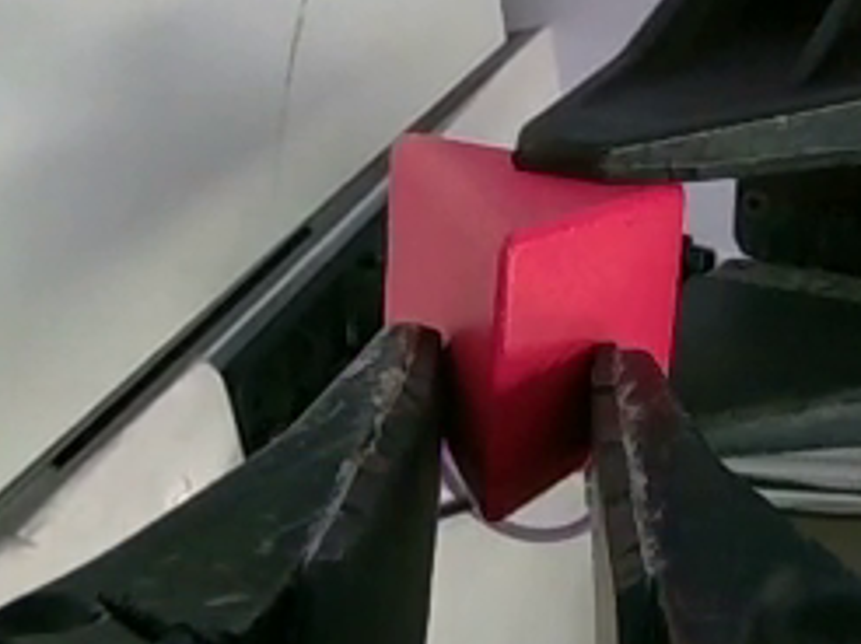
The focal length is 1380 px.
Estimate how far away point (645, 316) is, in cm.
14.9
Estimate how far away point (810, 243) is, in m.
0.230
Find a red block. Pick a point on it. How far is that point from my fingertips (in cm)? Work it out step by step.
Where the fingertips would meet: pixel (514, 366), depth ≈ 14.9 cm
Red block: pixel (530, 299), depth ≈ 13.3 cm
Forward = object depth - fingertip depth = 13.3 - 14.9 = -1.6 cm
Right of the fingertips ≈ 0.2 cm
Down from the fingertips ≈ -0.8 cm
Total distance = √(forward² + right² + down²) = √((-1.6)² + 0.2² + (-0.8)²) = 1.8 cm
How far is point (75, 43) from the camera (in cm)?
42.9
